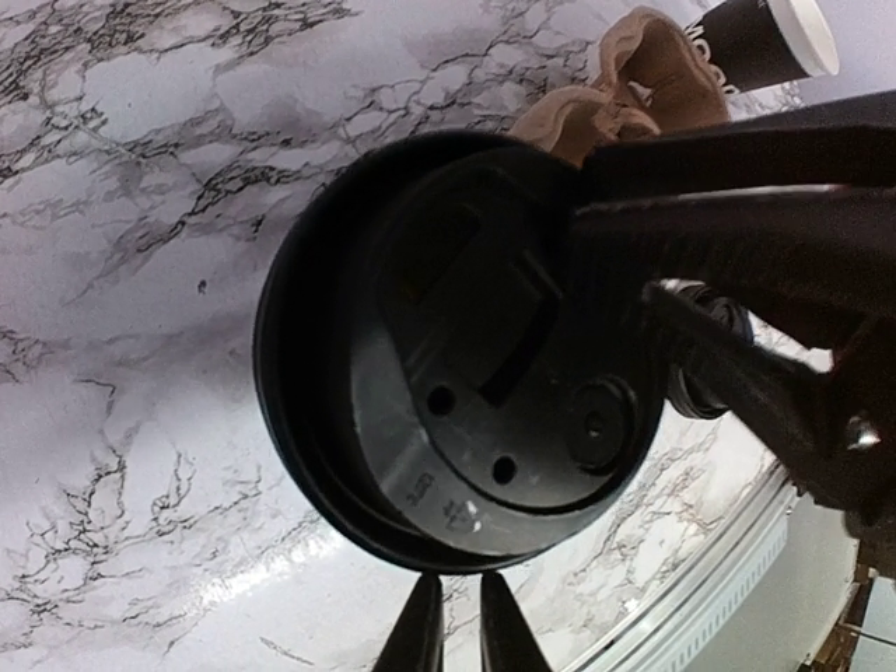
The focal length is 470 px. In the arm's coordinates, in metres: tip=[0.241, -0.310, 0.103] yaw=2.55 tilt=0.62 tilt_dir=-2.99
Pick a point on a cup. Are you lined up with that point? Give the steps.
Cup: pixel (758, 42)
Spot straight below the gripper: (344, 471)
Gap right in the picture ≈ 0.247 m
Gap up in the picture ≈ 0.249 m
Picture right, in the arm's axes = (cos(yaw), sin(yaw)) = (cos(2.55), sin(2.55)) = (-0.830, 0.558)
Picture up, in the arm's axes = (-sin(yaw), cos(yaw)) = (-0.558, -0.830)
Move = gap right × picture right + gap up × picture up = 0.247 × (-0.830, 0.558) + 0.249 × (-0.558, -0.830) = (-0.344, -0.069) m
Target = tip + move = (0.241, -0.310) + (-0.344, -0.069) = (-0.103, -0.379) m
Distance to move = √((-0.344)² + (-0.069)²) = 0.351 m
Lined up (within 0.02 m)? 0.351 ≥ 0.02, so no
